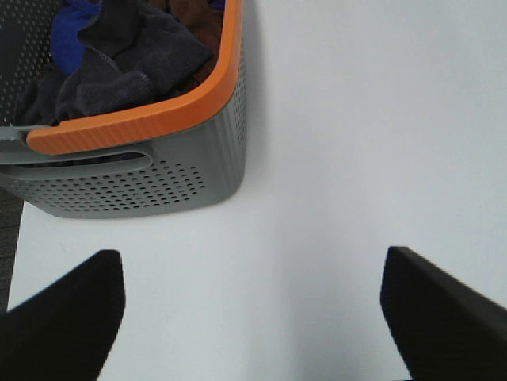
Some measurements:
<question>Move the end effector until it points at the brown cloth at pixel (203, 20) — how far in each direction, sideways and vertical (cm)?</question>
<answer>Left: 4.9 centimeters, up: 7.6 centimeters</answer>
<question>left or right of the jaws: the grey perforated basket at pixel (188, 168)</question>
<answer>Left</answer>
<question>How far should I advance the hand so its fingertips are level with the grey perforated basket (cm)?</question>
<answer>21.7 centimeters</answer>
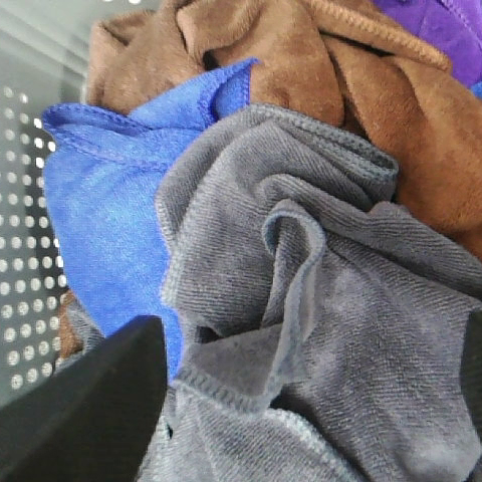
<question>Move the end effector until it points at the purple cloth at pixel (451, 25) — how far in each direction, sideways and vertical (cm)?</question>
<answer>Right: 7.3 centimeters, up: 7.4 centimeters</answer>
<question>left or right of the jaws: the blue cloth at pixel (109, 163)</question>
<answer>Left</answer>
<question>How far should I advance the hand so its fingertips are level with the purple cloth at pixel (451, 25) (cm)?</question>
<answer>17.0 centimeters</answer>
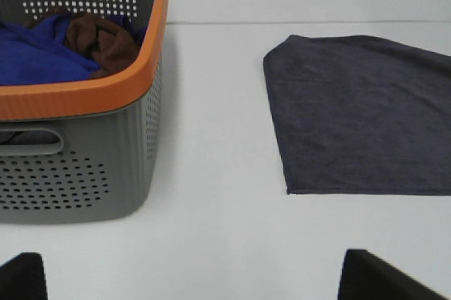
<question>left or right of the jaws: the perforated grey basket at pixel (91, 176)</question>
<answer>Left</answer>
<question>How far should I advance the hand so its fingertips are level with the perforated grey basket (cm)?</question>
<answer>24.6 centimeters</answer>
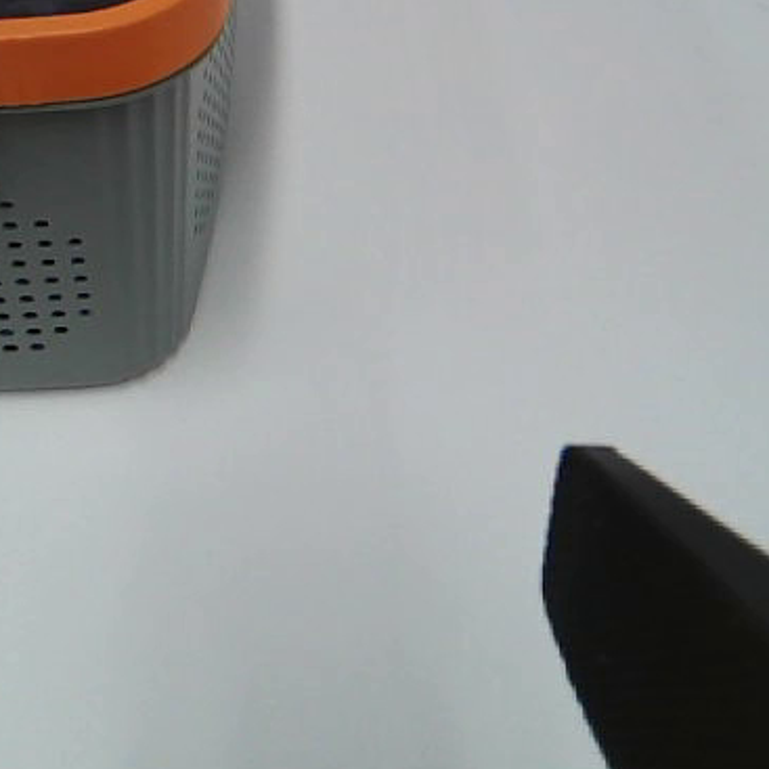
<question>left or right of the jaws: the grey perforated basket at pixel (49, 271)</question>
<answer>Left</answer>
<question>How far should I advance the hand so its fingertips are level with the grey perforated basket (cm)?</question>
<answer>24.0 centimeters</answer>
